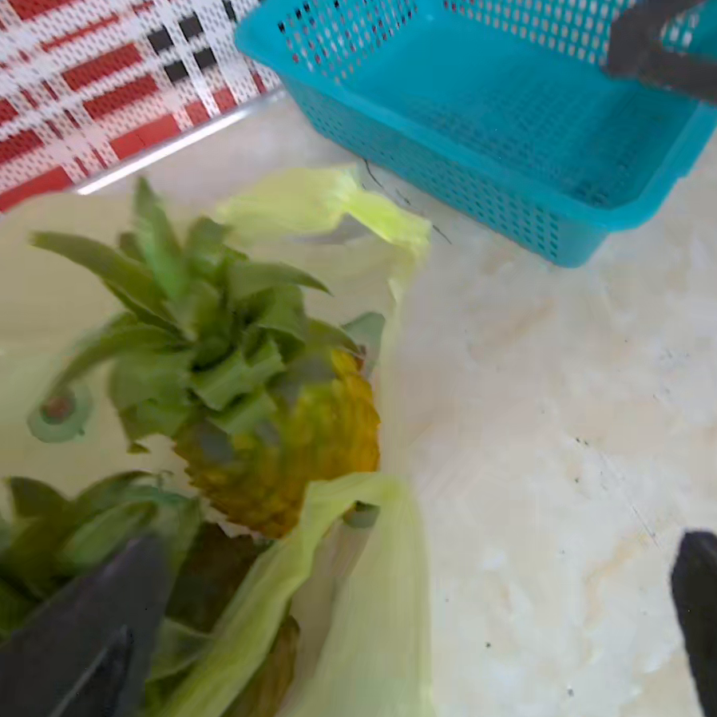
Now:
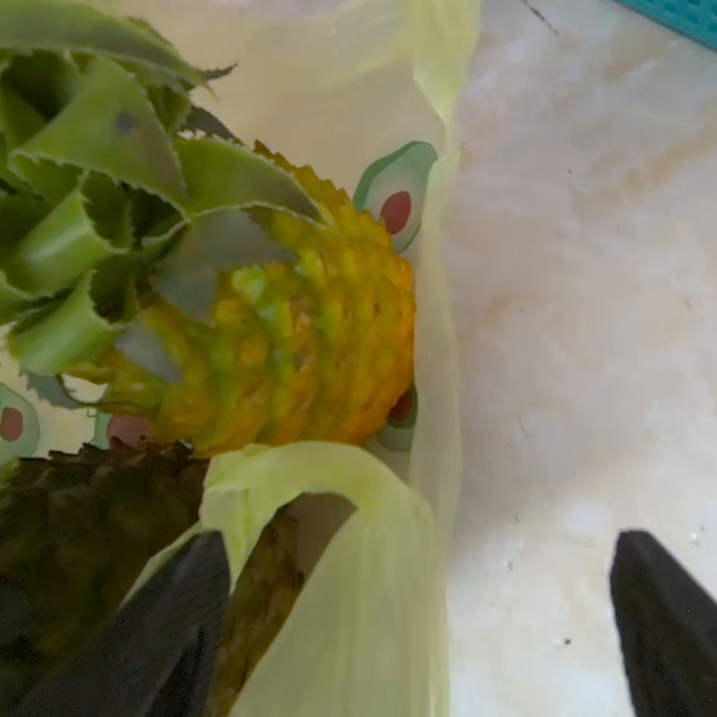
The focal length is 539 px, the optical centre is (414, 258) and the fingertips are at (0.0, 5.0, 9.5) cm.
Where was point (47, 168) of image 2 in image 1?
[265, 331]
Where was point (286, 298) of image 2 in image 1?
[325, 402]
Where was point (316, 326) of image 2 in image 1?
[338, 422]
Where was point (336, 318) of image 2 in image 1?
[346, 418]
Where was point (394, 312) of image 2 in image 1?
[370, 418]
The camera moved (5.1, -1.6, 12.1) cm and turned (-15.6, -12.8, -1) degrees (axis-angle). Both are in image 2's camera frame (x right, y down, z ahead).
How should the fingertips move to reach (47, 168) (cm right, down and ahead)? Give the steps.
Match in image 1: (265, 331)
Lens distortion: small
Without the rotation = (265, 331) rotated by (15.6, 12.8, 1) degrees = (390, 181)
Shift in x = 390 - 47 = 343 px
Pixels from centre = 390 - 414 = -24 px
Depth = (focal length * move right - pixels from centre * move ahead) / shift = (539 * 5.1 - (-24) * 12.1) / 343 = (2748.9 - (-290.4)) / 343 = 3039.3 / 343 = 8.9 cm
Right of the camera = (x - centre x) * depth / focal length = (47 - 414) * 8.9 / 539 = -6.1 cm
Down from the camera = (y - centre y) * depth / focal length = (168 - 258) * 8.9 / 539 = -1.5 cm
From the fingertips = (right, down, depth) - fingertips = (-6.1, -1.5, 8.9) - (0.0, 5.0, 9.5) = (-6.1, -6.5, -0.6) cm
If I closed now, would that point be between the fingertips? no
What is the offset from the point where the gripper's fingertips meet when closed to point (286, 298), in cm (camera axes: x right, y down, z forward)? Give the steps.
Match in image 1: (325, 402)
Lens distortion: small
Without the rotation = (325, 402) rotated by (15.6, 12.8, 1) degrees = (447, 250)
Shift in x = 447 - 286 = 161 px
Pixels from centre = 447 - 414 = 33 px
Depth = (focal length * move right - pixels from centre * move ahead) / shift = (539 * 5.1 - 33 * 12.1) / 161 = (2748.9 - 399.3) / 161 = 2349.6 / 161 = 14.6 cm
Right of the camera = (x - centre x) * depth / focal length = (286 - 414) * 14.6 / 539 = -3.5 cm
Down from the camera = (y - centre y) * depth / focal length = (298 - 258) * 14.6 / 539 = 1.1 cm
From the fingertips = (right, down, depth) - fingertips = (-3.5, 1.1, 14.6) - (0.0, 5.0, 9.5) = (-3.5, -3.9, 5.1) cm
If I closed now, would that point be between the fingertips? no
